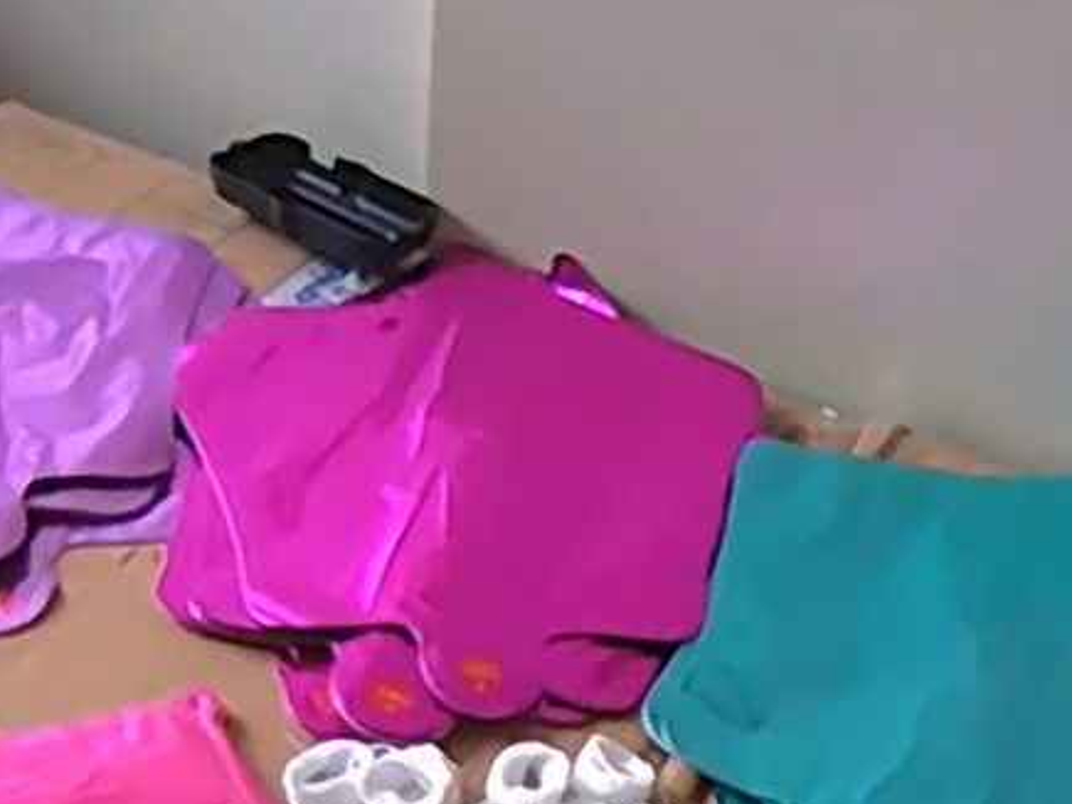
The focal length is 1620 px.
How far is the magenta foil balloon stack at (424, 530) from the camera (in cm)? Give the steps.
Edges: (175, 408), (765, 408)
True size: about 23.2 cm
Apparent size = 765 - 175 = 590 px
Distance = focal length * true size / apparent size = 1620 * 23.2 / 590 = 63.7 cm
